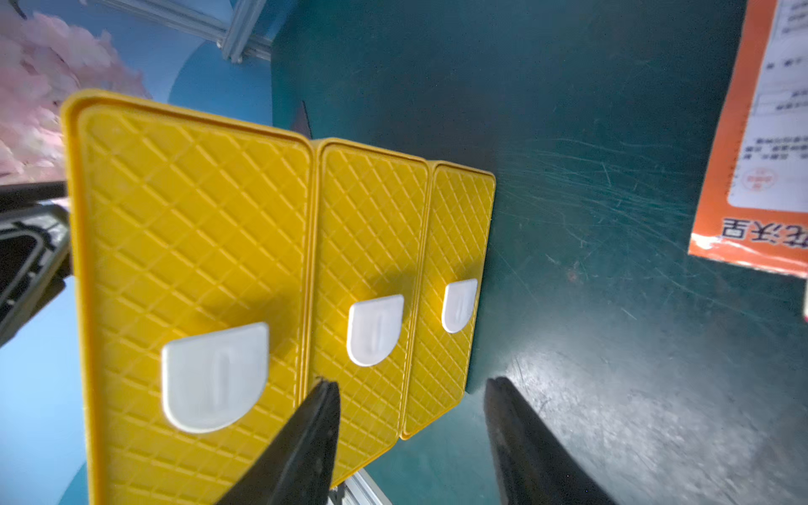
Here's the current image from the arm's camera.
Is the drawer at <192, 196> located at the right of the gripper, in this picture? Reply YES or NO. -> NO
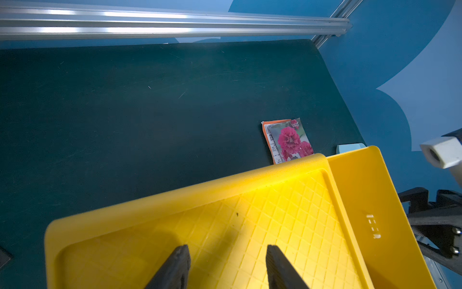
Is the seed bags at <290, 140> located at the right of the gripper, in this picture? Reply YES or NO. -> YES
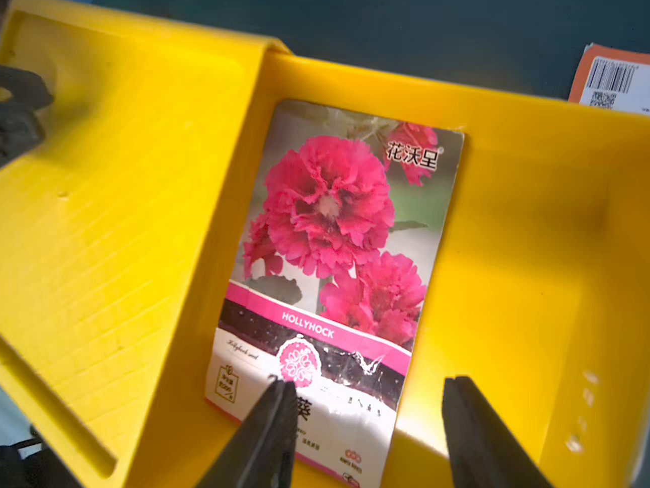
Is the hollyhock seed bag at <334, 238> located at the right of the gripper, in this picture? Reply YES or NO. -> NO
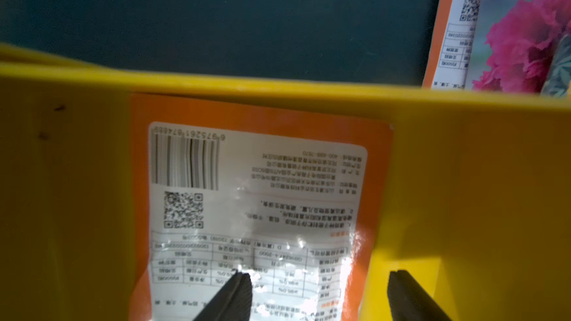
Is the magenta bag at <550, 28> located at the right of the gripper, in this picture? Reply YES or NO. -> YES
